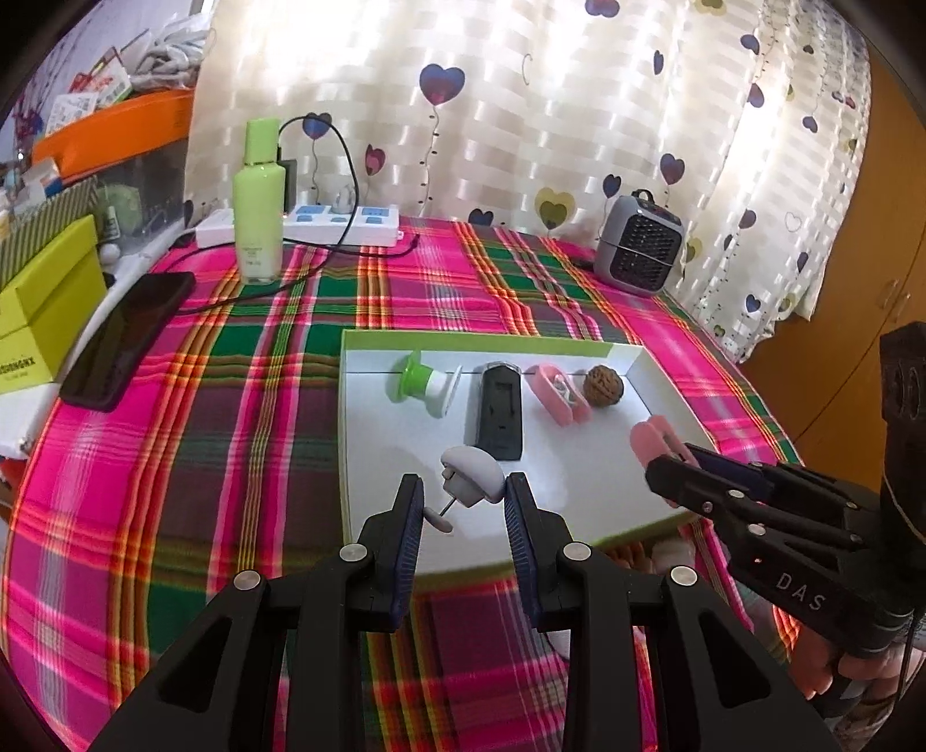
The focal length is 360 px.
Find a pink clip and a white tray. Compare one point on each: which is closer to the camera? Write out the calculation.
Pink clip: pixel (551, 384), depth: about 23.6 cm
White tray: pixel (583, 471), depth: about 21.1 cm
Compare the depths: 21.1 < 23.6
Closer: white tray
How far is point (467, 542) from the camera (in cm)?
16.5
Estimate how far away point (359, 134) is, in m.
0.40
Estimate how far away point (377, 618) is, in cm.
6.4
